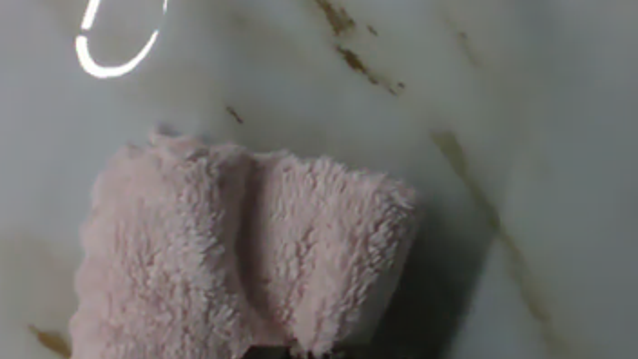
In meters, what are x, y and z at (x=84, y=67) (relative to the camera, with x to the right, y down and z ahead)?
(-0.070, -0.033, 0.243)

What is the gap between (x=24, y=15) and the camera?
24.2 cm

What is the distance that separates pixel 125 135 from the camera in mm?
243

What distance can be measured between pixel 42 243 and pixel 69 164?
2.4 cm

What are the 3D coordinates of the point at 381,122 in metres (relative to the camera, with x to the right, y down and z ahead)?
(0.019, -0.017, 0.247)

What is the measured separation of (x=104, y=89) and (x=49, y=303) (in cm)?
6.4

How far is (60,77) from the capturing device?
24.3 cm

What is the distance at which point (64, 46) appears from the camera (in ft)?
0.795

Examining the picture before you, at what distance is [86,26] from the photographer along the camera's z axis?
24.2cm

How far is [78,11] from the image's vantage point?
0.792ft

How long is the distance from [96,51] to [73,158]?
32 mm

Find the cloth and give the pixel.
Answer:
(236, 263)

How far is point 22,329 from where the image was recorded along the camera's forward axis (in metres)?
0.242

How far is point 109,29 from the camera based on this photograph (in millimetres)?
242
